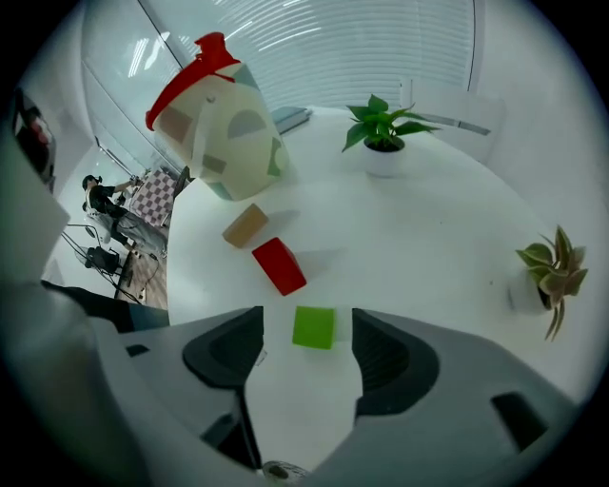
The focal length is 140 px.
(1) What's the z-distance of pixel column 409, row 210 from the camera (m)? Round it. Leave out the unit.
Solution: 0.14
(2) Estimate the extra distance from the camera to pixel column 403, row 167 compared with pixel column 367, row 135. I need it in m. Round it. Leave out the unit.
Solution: 0.06
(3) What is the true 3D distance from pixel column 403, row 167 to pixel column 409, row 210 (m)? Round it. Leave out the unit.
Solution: 0.08
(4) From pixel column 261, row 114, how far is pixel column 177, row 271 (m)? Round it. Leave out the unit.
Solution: 0.30
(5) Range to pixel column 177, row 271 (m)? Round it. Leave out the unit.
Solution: 0.22
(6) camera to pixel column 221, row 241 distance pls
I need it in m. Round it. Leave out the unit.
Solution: 0.21
